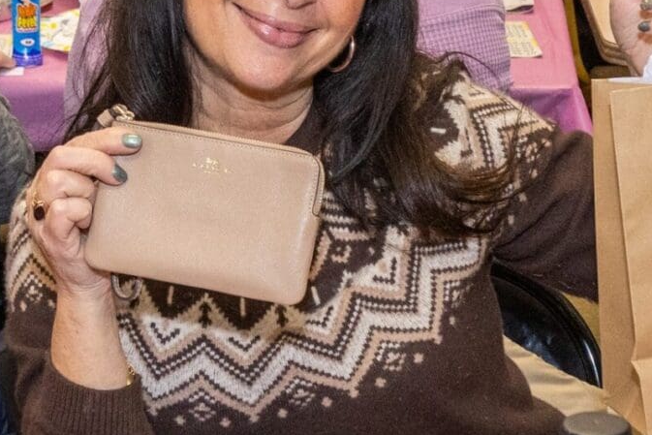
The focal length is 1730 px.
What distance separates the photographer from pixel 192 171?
126 cm

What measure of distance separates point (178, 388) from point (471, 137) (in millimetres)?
361

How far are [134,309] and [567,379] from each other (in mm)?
641

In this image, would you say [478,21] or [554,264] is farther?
[478,21]

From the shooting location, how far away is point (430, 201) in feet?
5.12

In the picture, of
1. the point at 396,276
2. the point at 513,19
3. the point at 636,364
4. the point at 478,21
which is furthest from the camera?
the point at 513,19

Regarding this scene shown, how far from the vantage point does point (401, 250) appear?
62.2 inches

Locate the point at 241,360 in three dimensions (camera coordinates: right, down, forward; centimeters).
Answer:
(-8, 13, 156)

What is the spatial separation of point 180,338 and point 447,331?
243mm

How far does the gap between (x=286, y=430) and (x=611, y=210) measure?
41 centimetres

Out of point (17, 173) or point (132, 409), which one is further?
point (17, 173)

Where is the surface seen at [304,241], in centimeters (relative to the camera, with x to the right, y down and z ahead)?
(-2, 2, 126)

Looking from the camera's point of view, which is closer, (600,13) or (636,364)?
(636,364)

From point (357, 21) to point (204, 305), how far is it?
11.8 inches

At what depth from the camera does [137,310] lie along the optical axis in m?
1.55

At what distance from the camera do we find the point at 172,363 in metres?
1.55

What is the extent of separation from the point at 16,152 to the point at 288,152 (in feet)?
4.54

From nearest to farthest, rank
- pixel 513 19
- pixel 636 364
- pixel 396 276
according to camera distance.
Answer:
pixel 636 364 < pixel 396 276 < pixel 513 19

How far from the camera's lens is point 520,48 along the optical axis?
2.82 m

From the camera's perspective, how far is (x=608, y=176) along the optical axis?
4.35 feet

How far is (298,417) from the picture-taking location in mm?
1565

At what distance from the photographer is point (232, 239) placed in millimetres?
1253

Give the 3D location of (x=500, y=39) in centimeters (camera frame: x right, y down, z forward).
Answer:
(26, -26, 253)
